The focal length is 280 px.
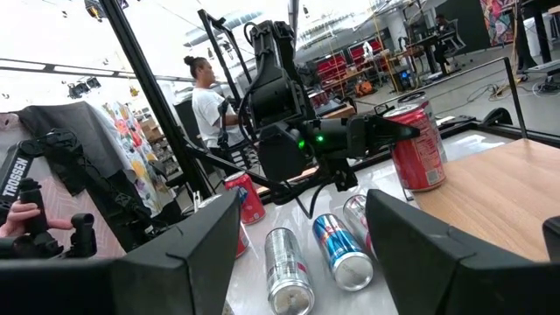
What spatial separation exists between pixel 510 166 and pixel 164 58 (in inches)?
162.77

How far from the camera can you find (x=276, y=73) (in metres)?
0.435

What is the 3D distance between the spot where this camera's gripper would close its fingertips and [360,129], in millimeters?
280

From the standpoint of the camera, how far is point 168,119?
31.58 inches

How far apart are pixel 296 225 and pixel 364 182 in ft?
0.646

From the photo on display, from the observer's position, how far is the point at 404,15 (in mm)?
4438

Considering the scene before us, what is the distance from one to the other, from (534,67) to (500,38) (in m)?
1.241

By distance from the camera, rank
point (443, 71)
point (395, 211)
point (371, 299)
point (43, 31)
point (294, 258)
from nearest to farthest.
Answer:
point (395, 211)
point (371, 299)
point (294, 258)
point (43, 31)
point (443, 71)

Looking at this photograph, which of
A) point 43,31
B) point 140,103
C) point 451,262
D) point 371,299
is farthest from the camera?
point 140,103

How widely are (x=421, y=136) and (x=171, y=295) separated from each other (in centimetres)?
41.6

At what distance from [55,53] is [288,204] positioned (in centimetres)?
333.1

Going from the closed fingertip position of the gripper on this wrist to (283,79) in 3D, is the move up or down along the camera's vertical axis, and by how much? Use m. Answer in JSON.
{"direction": "up", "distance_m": 0.134}

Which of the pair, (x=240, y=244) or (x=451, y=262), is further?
(x=240, y=244)

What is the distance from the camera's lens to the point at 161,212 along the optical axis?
358.1cm

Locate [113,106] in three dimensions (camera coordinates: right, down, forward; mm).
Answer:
(-2004, -602, 3436)

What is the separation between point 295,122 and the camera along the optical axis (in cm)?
40.8

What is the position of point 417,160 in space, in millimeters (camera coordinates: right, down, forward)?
(204, 7, 408)

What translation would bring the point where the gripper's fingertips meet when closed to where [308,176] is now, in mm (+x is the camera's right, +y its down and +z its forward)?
(82, 43, 730)

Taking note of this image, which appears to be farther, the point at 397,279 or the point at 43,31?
the point at 43,31

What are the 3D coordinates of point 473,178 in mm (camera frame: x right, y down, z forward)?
(280, 32, 398)

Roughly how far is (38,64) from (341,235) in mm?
3439

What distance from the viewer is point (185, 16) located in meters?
4.120

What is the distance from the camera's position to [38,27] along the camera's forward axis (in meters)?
2.703

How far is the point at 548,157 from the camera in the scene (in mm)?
378

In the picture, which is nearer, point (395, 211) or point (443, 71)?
point (395, 211)

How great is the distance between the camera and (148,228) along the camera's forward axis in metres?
0.904

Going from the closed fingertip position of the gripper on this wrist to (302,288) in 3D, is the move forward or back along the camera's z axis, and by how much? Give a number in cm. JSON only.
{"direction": "forward", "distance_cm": 22.5}
